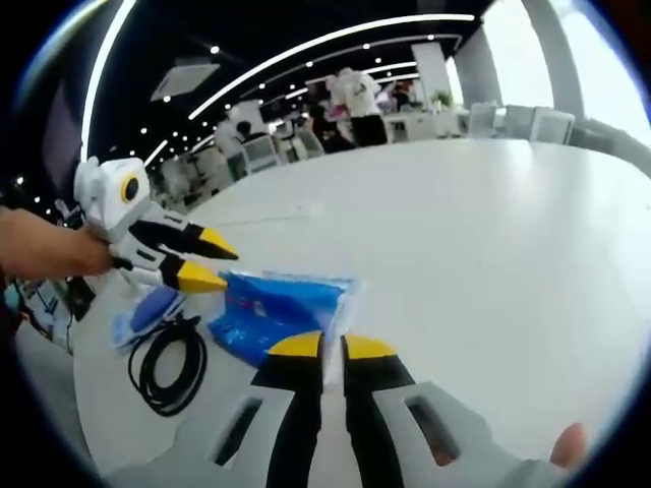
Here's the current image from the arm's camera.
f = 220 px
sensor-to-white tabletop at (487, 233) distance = 0.200 m
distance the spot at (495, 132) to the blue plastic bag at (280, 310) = 2.559 m
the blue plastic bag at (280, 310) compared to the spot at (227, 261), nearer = The blue plastic bag at (280, 310)
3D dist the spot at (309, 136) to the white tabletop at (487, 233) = 2.478 m
